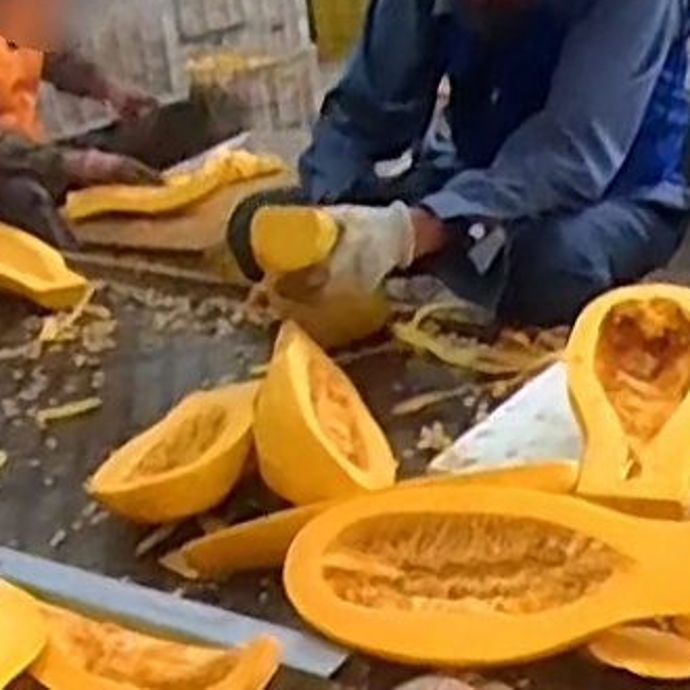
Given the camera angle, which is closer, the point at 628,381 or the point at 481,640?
the point at 481,640

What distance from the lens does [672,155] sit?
1713 mm

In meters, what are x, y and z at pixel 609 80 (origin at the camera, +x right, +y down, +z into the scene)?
(0.320, -0.318, 1.595)

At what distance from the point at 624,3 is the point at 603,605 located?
864 millimetres

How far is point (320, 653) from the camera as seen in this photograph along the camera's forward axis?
3.311 feet

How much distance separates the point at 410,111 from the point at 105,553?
890 mm

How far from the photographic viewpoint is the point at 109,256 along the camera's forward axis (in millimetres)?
2196

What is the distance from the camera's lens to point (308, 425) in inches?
47.41

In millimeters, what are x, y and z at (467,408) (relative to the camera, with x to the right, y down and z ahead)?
(137, 71, 1445)

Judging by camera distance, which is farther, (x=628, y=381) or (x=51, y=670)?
(x=628, y=381)

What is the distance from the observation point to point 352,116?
180.1 cm

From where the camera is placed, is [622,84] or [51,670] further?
[622,84]

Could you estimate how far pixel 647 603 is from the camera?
979mm

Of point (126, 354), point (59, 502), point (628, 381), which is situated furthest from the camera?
point (126, 354)

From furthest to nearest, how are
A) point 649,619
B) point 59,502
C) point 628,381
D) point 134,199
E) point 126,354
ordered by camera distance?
point 134,199, point 126,354, point 59,502, point 628,381, point 649,619

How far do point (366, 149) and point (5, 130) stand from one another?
866 mm

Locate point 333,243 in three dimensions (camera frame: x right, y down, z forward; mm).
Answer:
(-11, -106, 1391)

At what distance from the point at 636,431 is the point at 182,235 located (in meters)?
1.265

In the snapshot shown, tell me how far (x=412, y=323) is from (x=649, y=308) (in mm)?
395

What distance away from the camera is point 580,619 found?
3.197 ft

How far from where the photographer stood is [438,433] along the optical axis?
4.590 ft

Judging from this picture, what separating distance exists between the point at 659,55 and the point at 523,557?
34.25 inches

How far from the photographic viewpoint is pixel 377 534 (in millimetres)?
1046
